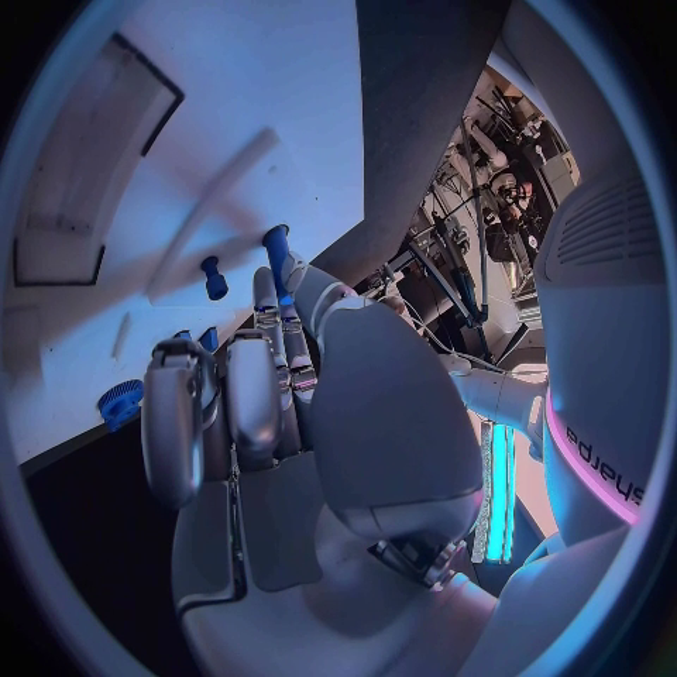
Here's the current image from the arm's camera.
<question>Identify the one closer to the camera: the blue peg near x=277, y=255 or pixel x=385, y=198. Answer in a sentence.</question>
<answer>It looks like the blue peg near x=277, y=255 is nearer.</answer>
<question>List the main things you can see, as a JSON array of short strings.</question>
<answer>["robot hand", "white table", "blue cylindrical parts", "blue ridged round part", "black corner markings", "glowing cyan light strip", "robot body with pink light", "cables and equipment"]</answer>
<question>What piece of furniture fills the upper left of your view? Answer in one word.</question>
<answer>Table</answer>
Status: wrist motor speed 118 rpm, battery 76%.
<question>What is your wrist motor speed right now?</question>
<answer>118 rpm</answer>
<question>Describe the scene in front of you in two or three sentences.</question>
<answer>My grey robotic hand reaches toward the edge of a white tabletop, with its fingers around a blue cylindrical part. Other blue parts, including a ridged round one, are on or near the table. On the right are a pale robot body with a pink light band, a glowing cyan strip and a cluttered background of equipment and cables.</answer>
